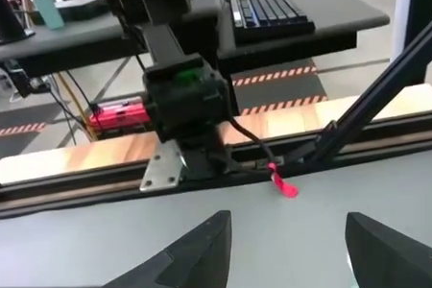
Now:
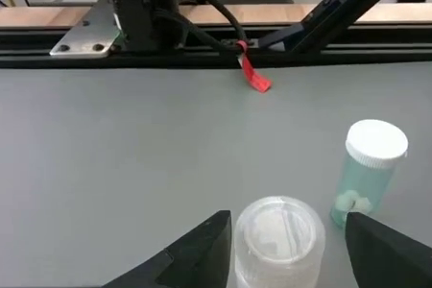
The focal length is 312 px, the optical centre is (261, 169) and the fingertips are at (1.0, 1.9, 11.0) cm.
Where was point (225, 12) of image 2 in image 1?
[253, 137]
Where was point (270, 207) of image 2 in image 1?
out of view
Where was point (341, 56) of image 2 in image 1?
[350, 159]
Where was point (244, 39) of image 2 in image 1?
[273, 160]
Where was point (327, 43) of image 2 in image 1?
[338, 150]
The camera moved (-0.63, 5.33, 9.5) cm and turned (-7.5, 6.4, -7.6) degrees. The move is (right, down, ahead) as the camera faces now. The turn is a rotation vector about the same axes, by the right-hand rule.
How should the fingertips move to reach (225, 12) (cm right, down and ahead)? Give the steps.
In image 1: (253, 137)
Lens distortion: small
Corrected for the turn = (253, 137) rotated by (7.5, -6.4, 7.6) degrees = (225, 91)
Parallax in y = 91 - 12 = 79 px
Pixels from centre = 91 - 169 = -78 px
Depth = (focal length × move down - pixels from centre × move ahead) / parallax = (312 × 5.33 - (-78) × 9.5) / 79 = (1662.96 - (-741)) / 79 = 2403.96 / 79 = 30.4 cm
Right of the camera ≈ -3.6 cm
Down from the camera ≈ -15.5 cm
Offset = (right, down, depth) - fingertips = (-3.6, -15.5, 30.4) - (1.0, 1.9, 11.0) = (-4.6, -17.4, 19.4) cm
Would closing now pinch that exact spot? no
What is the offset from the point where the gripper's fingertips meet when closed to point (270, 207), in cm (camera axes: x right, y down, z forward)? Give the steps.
In image 1: out of view, so can't triangulate
Estimated depth ≈ 11.6 cm
Right of the camera = (x - centre x) × depth / focal length = (270 - 261) × 11.6 / 312 = 0.3 cm
Down from the camera = (y - centre y) × depth / focal length = (207 - 169) × 11.6 / 312 = 1.4 cm
Offset = (right, down, depth) - fingertips = (0.3, 1.4, 11.6) - (1.0, 1.9, 11.0) = (-0.7, -0.5, 0.6) cm
Would closing now pinch that exact spot? maybe
